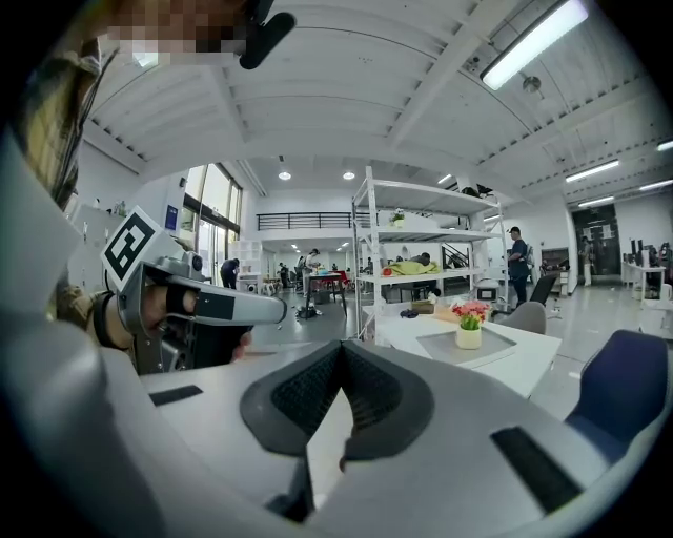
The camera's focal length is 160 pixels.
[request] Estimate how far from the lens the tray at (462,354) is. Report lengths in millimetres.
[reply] 488
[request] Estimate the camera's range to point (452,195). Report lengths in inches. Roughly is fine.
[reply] 59
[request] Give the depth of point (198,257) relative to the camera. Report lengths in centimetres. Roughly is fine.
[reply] 14
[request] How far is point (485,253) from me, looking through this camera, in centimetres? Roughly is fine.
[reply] 203
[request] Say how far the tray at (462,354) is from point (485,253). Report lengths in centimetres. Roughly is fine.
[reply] 244
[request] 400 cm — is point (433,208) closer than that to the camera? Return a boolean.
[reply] true
